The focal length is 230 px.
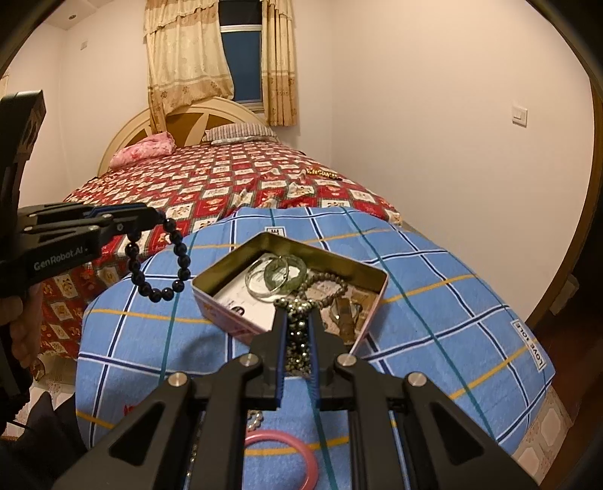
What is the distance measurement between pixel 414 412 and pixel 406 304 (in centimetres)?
25.6

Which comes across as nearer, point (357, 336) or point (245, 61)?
point (357, 336)

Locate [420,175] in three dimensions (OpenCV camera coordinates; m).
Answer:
(0.844, -0.544, 1.306)

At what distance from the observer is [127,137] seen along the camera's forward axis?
5.321 feet

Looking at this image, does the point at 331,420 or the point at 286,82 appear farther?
the point at 286,82

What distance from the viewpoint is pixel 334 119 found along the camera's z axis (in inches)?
85.05

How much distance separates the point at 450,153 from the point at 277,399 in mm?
1467

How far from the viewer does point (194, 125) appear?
6.039 ft

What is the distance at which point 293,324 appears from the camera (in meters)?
0.12

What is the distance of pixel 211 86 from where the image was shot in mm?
1680

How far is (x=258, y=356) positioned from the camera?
0.258 feet

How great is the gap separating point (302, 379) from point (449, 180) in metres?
1.39

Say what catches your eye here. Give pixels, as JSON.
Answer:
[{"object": "metallic bead bracelet", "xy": [297, 339]}, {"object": "clear bangle", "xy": [264, 280]}, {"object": "pink bangle", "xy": [297, 452]}, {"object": "open pink tin", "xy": [210, 297]}]

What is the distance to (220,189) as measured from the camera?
2.151 feet

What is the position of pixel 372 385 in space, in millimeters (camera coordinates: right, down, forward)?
(25, 41, 63)

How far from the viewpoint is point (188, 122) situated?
1.80 meters

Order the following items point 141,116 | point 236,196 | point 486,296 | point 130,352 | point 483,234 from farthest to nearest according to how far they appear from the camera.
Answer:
point 141,116 → point 483,234 → point 236,196 → point 486,296 → point 130,352

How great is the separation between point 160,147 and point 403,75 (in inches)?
77.21
